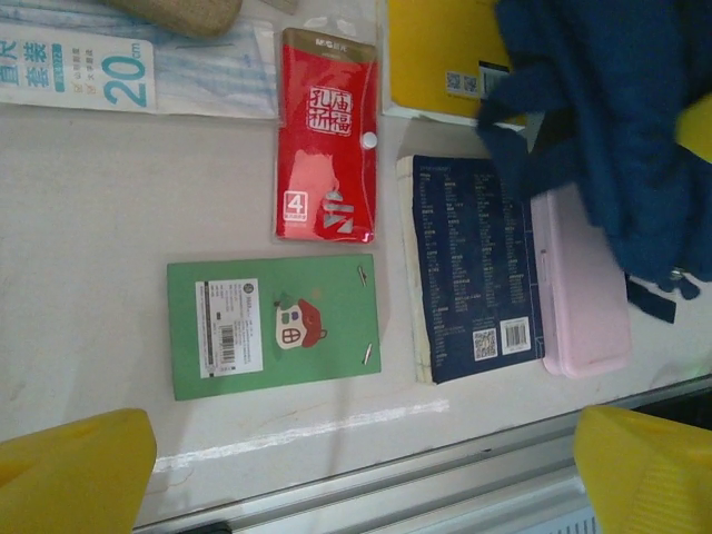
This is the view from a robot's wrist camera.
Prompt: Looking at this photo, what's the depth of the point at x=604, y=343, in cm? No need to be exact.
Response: 40cm

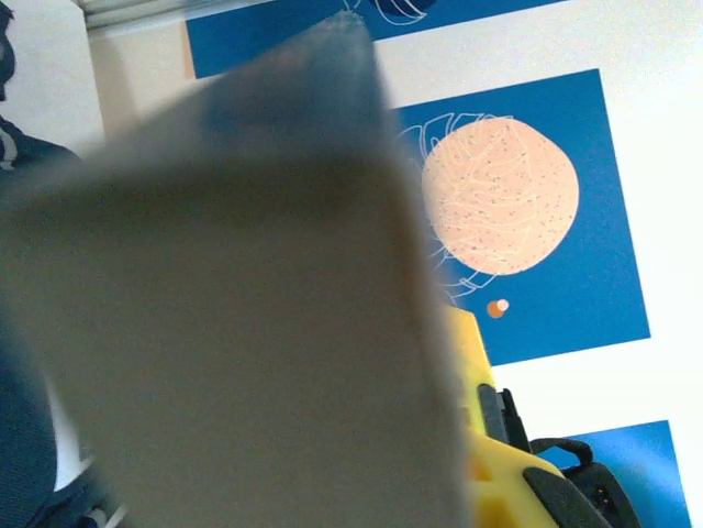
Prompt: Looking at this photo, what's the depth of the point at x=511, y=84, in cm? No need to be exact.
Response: 65cm

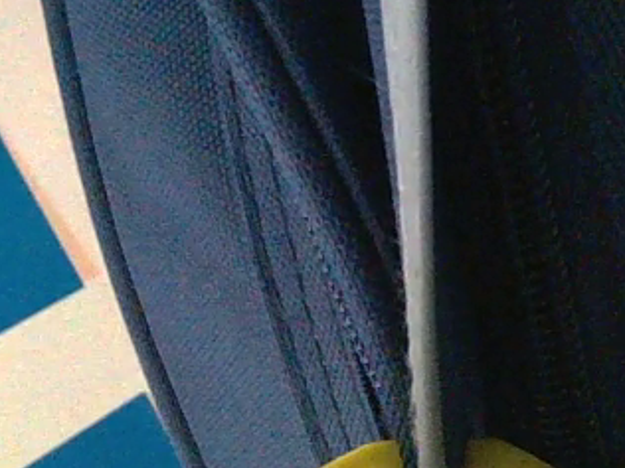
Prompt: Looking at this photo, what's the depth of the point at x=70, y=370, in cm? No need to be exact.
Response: 76cm

